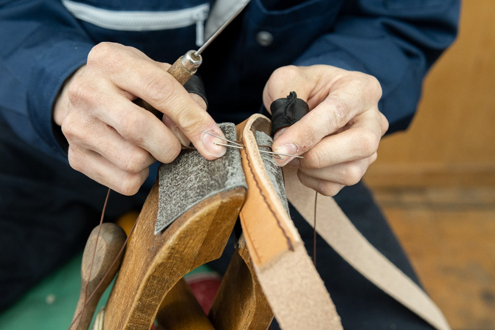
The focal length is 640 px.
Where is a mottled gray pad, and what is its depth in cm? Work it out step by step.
Pixel: (196, 180)
Opposite edges: (155, 226), (238, 149)
Size in the image = sqrt((238 - 155)^2 + (226 - 149)^2) = 113 px
Physical size ≈ 8.0 cm
Depth = focal length * physical size / size in the image = 640 * 8.0 / 113 = 45.3 cm
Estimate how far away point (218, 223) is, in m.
0.428
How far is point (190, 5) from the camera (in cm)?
67.3
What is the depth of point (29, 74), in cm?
59.0
